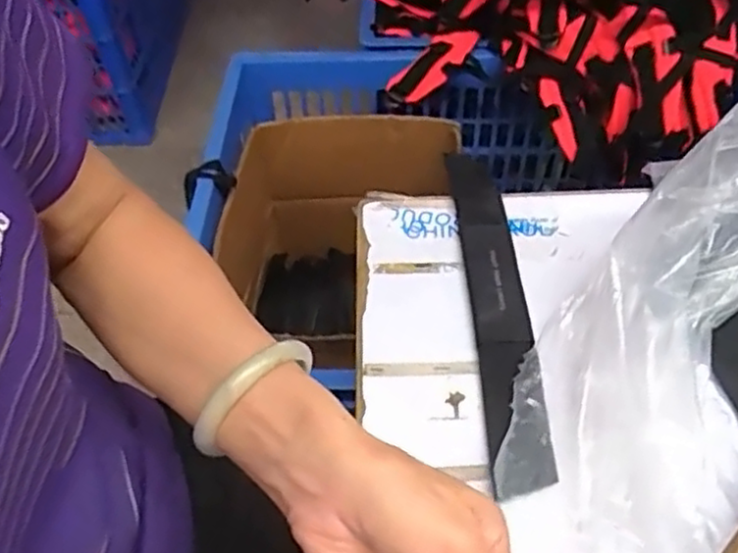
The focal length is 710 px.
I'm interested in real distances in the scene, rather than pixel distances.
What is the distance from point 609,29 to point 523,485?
807mm

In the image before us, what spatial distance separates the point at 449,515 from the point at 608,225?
297mm

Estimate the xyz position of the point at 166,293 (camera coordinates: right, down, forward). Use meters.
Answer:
(-0.100, 0.008, 0.350)

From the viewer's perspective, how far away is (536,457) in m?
0.415

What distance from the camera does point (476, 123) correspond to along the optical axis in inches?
47.93

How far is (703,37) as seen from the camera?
101.0cm

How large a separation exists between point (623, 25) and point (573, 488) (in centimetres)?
79.2

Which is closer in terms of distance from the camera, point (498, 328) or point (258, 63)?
point (498, 328)

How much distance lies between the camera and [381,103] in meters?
1.170

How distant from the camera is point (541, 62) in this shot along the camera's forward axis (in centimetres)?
105.7

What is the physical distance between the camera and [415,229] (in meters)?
0.545

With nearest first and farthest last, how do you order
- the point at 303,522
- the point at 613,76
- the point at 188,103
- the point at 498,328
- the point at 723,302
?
the point at 303,522
the point at 723,302
the point at 498,328
the point at 613,76
the point at 188,103

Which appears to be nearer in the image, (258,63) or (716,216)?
(716,216)

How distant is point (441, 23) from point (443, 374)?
866 millimetres

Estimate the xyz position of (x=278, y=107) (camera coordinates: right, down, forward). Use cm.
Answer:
(-14.9, -27.9, 117.0)

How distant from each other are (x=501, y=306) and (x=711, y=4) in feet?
2.455

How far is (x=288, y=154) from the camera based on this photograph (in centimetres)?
114.7

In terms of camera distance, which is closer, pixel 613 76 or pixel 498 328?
pixel 498 328

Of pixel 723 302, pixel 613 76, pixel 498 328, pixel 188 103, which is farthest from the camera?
pixel 188 103

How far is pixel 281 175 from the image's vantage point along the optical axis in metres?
1.161

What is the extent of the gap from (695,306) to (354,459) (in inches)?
9.29

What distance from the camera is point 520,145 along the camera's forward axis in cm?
122.3

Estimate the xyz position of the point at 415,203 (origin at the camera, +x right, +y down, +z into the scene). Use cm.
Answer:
(3.6, -5.7, 55.5)
